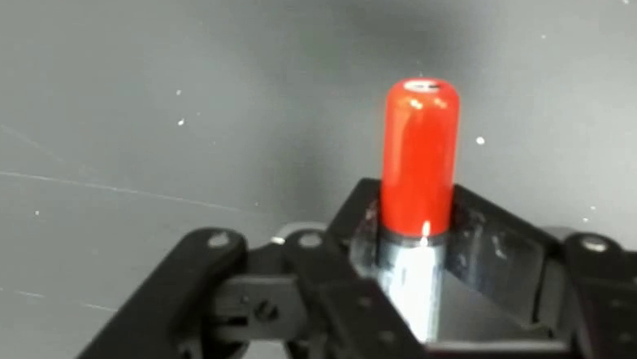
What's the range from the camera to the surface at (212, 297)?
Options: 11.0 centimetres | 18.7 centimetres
11.0 centimetres
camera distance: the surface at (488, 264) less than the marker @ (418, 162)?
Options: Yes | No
Yes
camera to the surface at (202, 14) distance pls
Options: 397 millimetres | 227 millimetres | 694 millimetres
227 millimetres
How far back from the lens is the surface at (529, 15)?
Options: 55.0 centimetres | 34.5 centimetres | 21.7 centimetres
21.7 centimetres
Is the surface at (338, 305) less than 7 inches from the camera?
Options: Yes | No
Yes
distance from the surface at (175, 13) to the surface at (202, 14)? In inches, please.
0.4 inches
